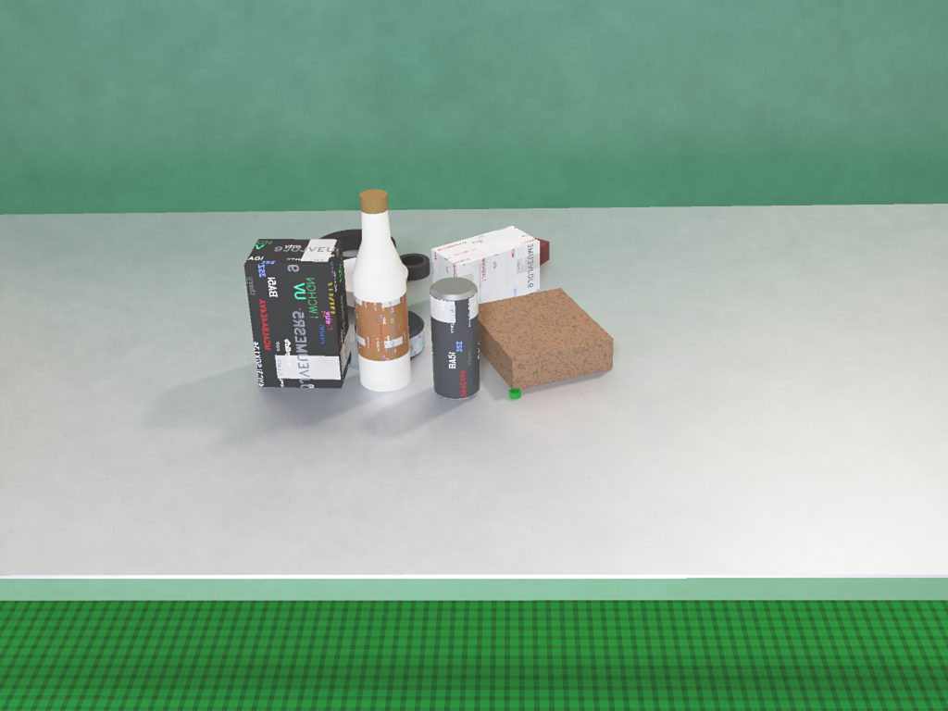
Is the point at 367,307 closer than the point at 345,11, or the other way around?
the point at 367,307

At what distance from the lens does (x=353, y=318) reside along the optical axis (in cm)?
160.9

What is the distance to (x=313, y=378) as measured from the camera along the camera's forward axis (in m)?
1.45

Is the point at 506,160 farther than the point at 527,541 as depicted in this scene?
Yes

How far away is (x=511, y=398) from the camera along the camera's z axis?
1426 mm

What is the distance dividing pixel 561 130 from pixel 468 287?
0.72 metres

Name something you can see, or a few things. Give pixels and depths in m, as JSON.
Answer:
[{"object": "bottle", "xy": [380, 301], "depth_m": 1.391}]

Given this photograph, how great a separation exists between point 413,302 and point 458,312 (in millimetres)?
287

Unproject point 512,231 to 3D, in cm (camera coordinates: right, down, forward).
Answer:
(5.1, -16.3, 165.9)

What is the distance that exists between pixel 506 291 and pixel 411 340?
193 mm

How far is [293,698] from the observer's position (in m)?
2.16

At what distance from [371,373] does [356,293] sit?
3.92 inches

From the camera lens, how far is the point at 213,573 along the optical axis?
1.17 metres

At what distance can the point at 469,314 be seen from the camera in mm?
1375

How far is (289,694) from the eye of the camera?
2172 millimetres

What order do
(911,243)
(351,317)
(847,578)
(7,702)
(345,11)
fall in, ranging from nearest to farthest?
1. (847,578)
2. (351,317)
3. (911,243)
4. (345,11)
5. (7,702)

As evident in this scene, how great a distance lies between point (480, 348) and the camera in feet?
4.99

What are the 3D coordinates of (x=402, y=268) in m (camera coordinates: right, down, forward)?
(-0.080, -0.096, 1.398)
